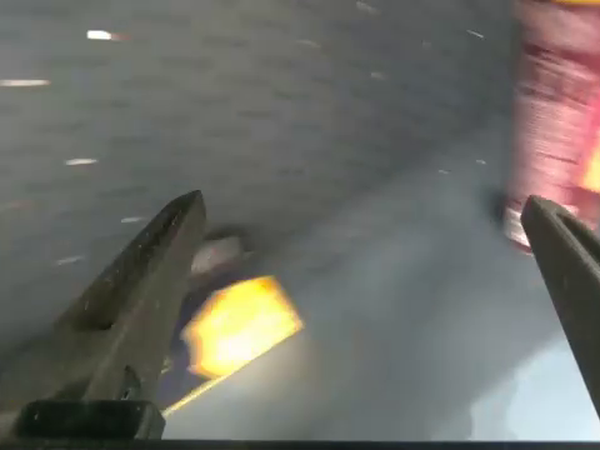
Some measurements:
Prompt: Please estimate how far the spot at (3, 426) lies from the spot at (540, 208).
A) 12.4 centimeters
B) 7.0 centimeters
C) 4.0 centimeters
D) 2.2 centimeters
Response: A

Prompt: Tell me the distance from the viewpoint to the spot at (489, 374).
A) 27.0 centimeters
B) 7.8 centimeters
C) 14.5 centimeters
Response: A

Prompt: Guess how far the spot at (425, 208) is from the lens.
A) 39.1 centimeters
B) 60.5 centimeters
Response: A

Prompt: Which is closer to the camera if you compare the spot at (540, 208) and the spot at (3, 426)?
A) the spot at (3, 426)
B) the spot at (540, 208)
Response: A

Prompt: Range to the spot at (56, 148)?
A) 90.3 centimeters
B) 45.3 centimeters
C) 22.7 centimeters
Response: C

